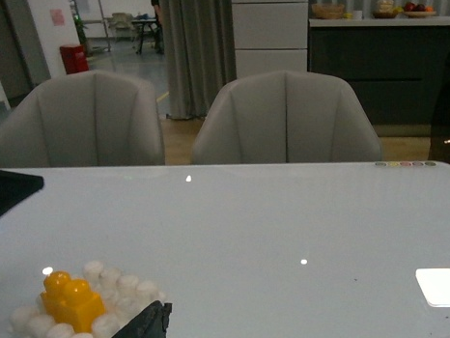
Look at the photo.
will need to grip the block, how wide is it
[inches] Leave out the unit. -> 2.6
